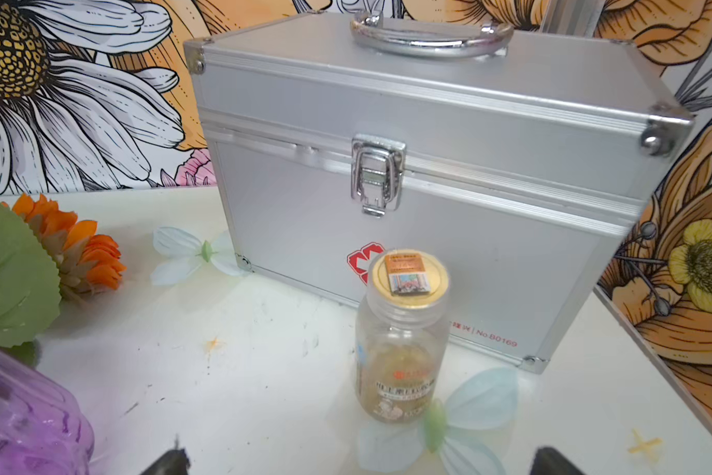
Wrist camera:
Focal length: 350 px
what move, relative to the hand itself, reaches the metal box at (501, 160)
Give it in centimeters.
6.7 cm to the right; 5.5 cm up; 10.9 cm forward
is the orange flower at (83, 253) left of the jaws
yes
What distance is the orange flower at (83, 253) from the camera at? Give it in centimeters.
~25.1 cm
